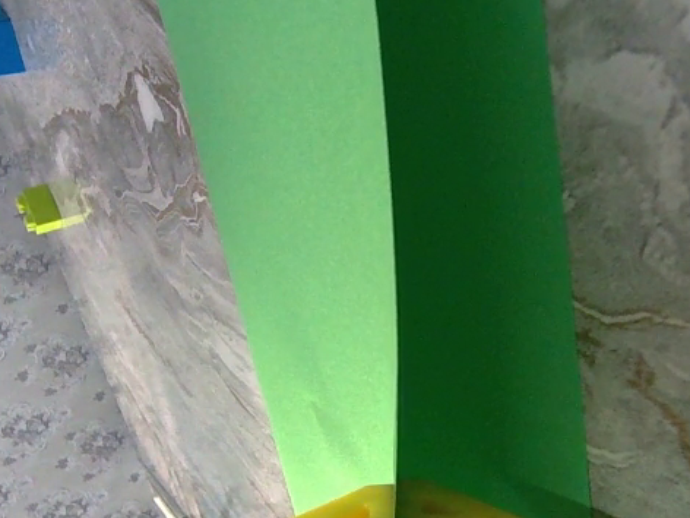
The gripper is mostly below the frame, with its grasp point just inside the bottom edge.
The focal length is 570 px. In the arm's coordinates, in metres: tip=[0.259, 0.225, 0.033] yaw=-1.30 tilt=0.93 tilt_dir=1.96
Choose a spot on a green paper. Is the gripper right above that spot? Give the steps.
Green paper: pixel (334, 59)
Where the gripper would land: (482, 453)
Error right in the image ≈ -0.032 m
Error up in the image ≈ 0.064 m
Image right, in the arm's axes = (cos(yaw), sin(yaw)) = (cos(-1.30), sin(-1.30)) = (0.267, -0.964)
Image up, in the arm's axes = (-sin(yaw), cos(yaw)) = (0.964, 0.267)
Move = error right · image right + error up · image up = -0.032 · (0.267, -0.964) + 0.064 · (0.964, 0.267) = (0.053, 0.048) m
Target = tip + move = (0.259, 0.225) + (0.053, 0.048) = (0.312, 0.273) m
Distance to move = √(0.053² + 0.048²) = 0.072 m
Lined up (within 0.02 m)? 0.072 ≥ 0.02, so no
